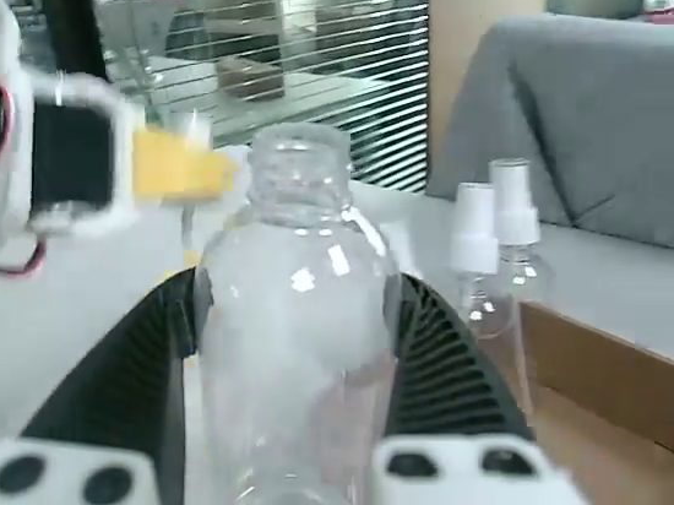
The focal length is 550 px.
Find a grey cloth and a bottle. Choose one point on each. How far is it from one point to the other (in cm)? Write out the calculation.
Grey cloth: pixel (564, 93), depth ≈ 43.8 cm
Bottle: pixel (299, 283), depth ≈ 11.5 cm
Difference across the image ≈ 23.9 cm
Depth difference = 43.8 − 11.5 = 32.3 cm
Distance = √(difference across the image² + depth difference²) = √(23.9² + 32.3²) = 40.2 cm
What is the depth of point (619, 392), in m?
0.29
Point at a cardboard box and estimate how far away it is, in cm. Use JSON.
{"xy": [604, 401], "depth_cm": 30.4}
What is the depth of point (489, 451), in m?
0.08
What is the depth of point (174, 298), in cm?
12.0
